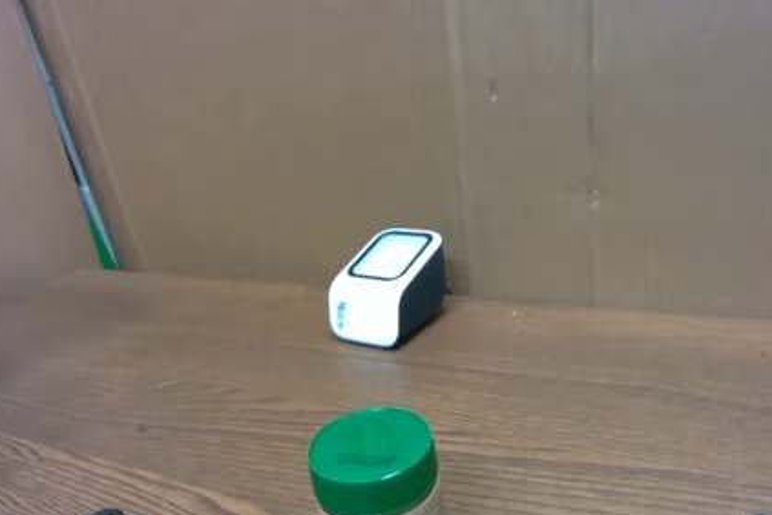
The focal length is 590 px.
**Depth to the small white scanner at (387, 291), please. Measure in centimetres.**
58.3 centimetres

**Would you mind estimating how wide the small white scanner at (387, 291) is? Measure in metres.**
0.123 metres

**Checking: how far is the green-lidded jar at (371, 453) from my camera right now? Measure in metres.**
0.301 metres

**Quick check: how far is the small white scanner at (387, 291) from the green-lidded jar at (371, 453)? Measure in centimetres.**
29.9 centimetres

